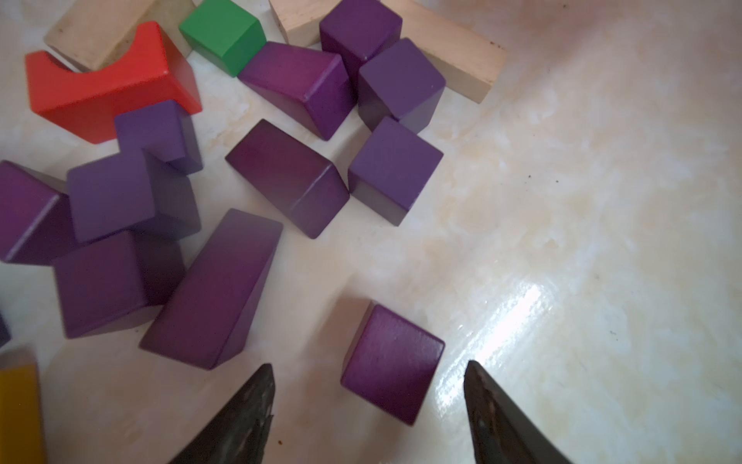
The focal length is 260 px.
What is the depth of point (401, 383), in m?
0.091
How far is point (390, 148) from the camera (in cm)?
10.9
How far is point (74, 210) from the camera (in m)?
0.100
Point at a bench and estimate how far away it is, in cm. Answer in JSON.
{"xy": [582, 202], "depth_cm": 13.9}
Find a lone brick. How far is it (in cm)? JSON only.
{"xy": [391, 364], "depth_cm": 9.2}
